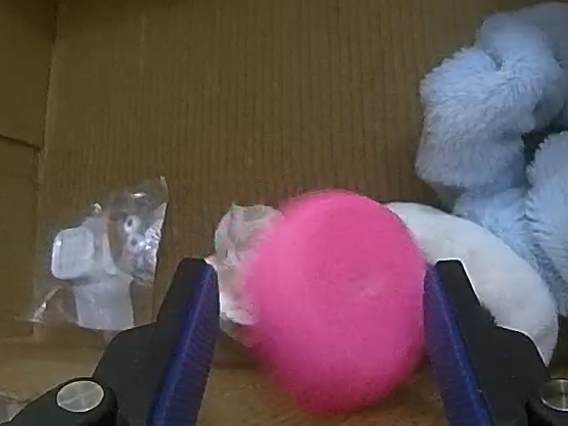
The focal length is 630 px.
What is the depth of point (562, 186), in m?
0.150
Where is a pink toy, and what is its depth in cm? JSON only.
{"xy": [336, 276], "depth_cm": 11.5}
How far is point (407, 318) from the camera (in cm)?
11.8
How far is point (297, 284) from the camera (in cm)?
11.3
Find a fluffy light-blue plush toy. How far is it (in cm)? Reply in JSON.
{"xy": [546, 142], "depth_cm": 16.1}
